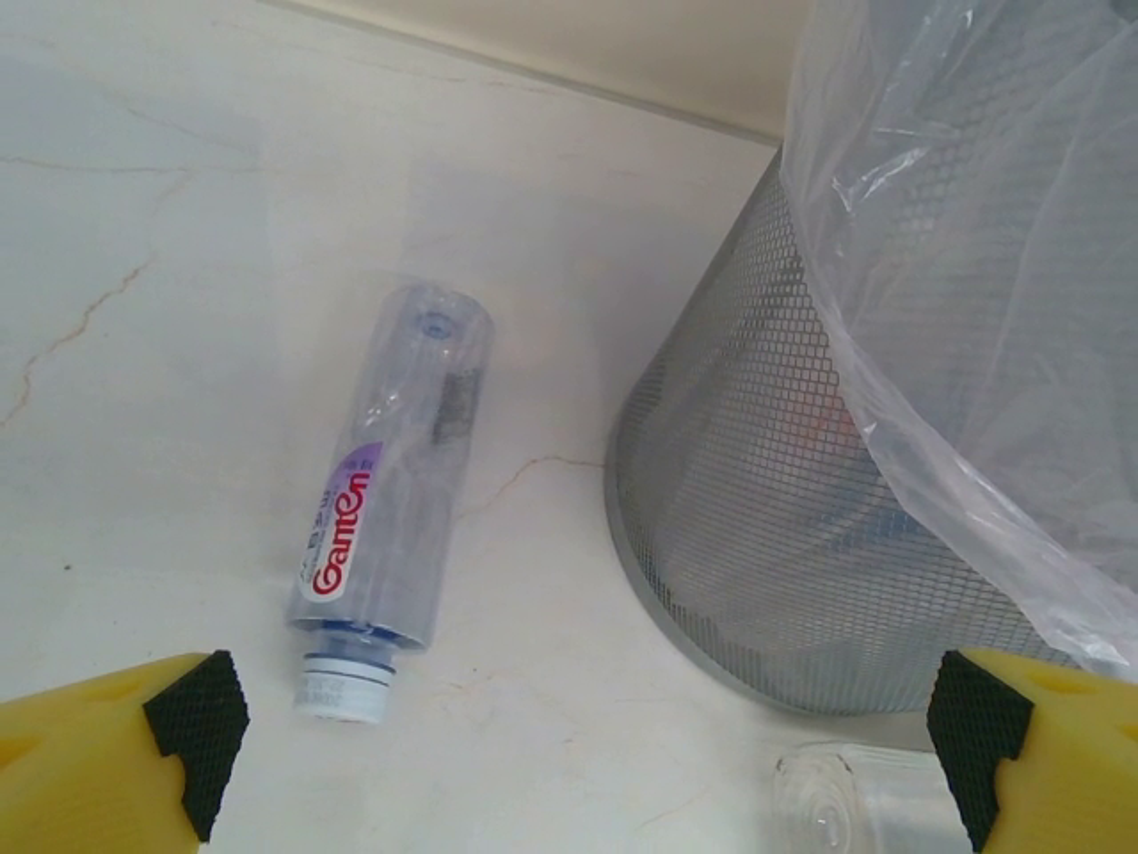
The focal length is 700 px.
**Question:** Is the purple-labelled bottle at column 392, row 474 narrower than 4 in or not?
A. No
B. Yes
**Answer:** B

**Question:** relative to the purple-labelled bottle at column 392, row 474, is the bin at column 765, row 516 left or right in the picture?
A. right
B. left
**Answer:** A

